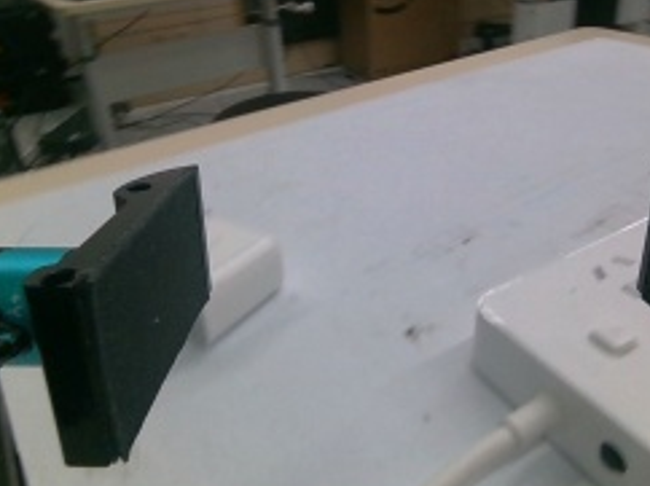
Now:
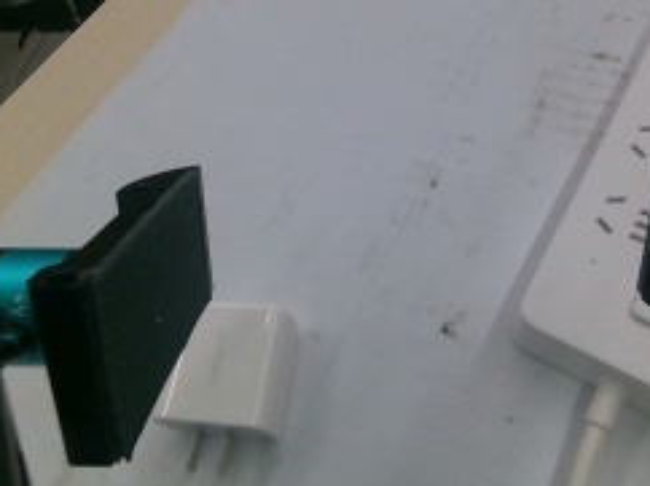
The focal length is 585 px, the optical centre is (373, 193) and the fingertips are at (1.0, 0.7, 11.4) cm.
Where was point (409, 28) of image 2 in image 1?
[507, 154]
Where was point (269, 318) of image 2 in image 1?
[258, 247]
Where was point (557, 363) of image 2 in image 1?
[500, 384]
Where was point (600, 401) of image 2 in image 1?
[525, 407]
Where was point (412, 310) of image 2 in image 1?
[389, 309]
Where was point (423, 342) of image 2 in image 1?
[384, 332]
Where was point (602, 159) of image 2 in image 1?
[626, 235]
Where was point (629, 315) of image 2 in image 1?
[590, 336]
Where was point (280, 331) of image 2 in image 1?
[260, 261]
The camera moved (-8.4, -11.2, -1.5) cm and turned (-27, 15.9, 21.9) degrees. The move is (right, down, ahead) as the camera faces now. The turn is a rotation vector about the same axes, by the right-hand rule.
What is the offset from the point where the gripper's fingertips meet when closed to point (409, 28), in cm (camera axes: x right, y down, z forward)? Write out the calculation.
Same point in image 1: (507, 154)
Lens distortion: small
Without the rotation = (507, 154) rotated by (27, -15.9, -21.9) degrees = (265, -171)
Disparity in y = -171 − 28 = -199 px
Pixels from centre = -171 − 193 = -364 px
Depth = (focal length × move down − pixels from centre × move ahead) / disparity = (585 × (-11.2) − (-364) × (-1.5)) / (-199) = (-6552 − 546) / (-199) = -7098 / (-199) = 35.7 cm
Right of the camera = (x − centre x) × depth / focal length = (409 − 373) × 35.7 / 585 = 2.2 cm
Down from the camera = (y − centre y) × depth / focal length = (28 − 193) × 35.7 / 585 = -10.1 cm
Offset = (right, down, depth) − fingertips = (2.2, -10.1, 35.7) − (1.0, 0.7, 11.4) = (1.2, -10.8, 24.3) cm
Between the fingers? no
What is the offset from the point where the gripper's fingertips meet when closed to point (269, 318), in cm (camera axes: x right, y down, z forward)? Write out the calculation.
Same point in image 1: (258, 247)
Lens distortion: small
Without the rotation = (258, 247) rotated by (27, -15.9, -21.9) degrees = (41, 39)
Disparity in y = 39 − 318 = -279 px
Pixels from centre = 39 − 193 = -154 px
Depth = (focal length × move down − pixels from centre × move ahead) / disparity = (585 × (-11.2) − (-154) × (-1.5)) / (-279) = (-6552 − 231) / (-279) = -6783 / (-279) = 24.3 cm
Right of the camera = (x − centre x) × depth / focal length = (269 − 373) × 24.3 / 585 = -4.3 cm
Down from the camera = (y − centre y) × depth / focal length = (318 − 193) × 24.3 / 585 = 5.2 cm
Offset = (right, down, depth) − fingertips = (-4.3, 5.2, 24.3) − (1.0, 0.7, 11.4) = (-5.3, 4.5, 12.9) cm
Between the fingers? no
